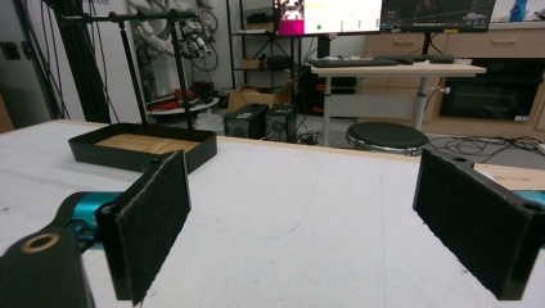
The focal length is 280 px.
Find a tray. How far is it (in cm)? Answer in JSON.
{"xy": [143, 139], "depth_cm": 44.8}
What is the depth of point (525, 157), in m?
1.892
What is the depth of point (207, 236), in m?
0.242
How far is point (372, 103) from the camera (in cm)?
182.1
